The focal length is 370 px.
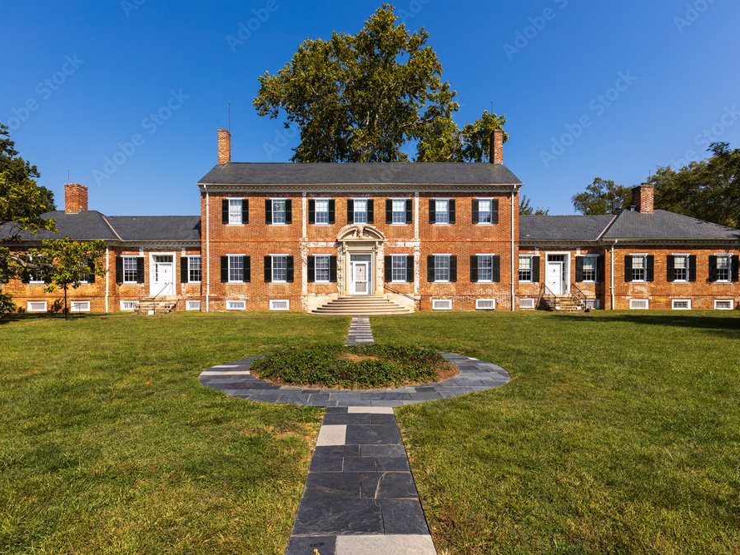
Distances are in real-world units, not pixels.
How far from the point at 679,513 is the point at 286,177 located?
23.4 metres

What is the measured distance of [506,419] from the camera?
4.42 meters

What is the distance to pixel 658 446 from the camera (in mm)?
3743

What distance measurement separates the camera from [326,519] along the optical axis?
2.57m

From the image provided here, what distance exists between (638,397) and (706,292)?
25.5 m

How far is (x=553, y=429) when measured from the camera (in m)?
4.13

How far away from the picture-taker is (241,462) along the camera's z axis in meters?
3.32

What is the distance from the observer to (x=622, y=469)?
3.29m

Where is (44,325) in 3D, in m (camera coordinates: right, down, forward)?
(-13.73, 2.03, 15.37)

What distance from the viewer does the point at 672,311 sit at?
72.5 ft

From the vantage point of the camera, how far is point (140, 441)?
147 inches

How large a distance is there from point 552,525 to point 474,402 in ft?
8.56

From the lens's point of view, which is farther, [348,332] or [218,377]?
[348,332]

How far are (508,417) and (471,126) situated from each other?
30029 mm

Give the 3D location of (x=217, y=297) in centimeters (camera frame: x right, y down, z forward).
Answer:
(-932, 121, 2257)

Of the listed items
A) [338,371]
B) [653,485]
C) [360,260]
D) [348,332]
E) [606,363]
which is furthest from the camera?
[360,260]

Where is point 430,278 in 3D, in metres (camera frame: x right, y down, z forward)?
(3.68, 0.04, 22.99)

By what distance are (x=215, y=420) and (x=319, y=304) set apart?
1776 cm

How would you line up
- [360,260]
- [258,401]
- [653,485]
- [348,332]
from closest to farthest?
[653,485], [258,401], [348,332], [360,260]

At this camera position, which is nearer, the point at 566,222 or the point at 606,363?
the point at 606,363

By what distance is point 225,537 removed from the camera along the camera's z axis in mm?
2327

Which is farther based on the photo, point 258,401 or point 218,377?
point 218,377

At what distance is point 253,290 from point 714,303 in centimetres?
2878
